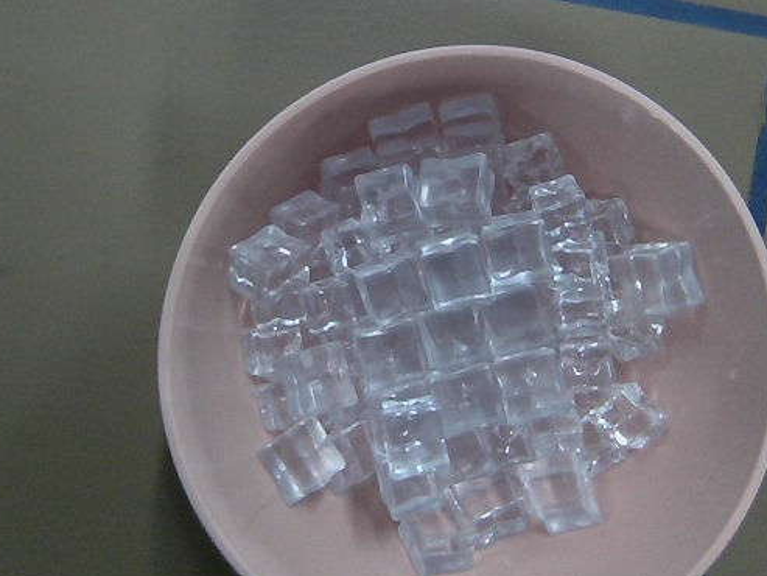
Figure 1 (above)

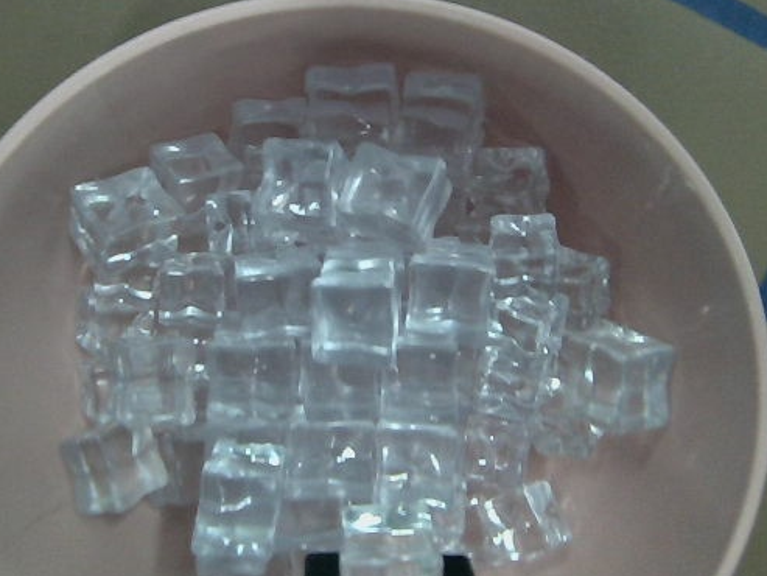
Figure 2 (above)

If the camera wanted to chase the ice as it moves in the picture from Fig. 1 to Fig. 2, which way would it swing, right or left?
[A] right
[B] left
[B] left
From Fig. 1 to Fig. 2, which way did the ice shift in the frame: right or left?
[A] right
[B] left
[B] left
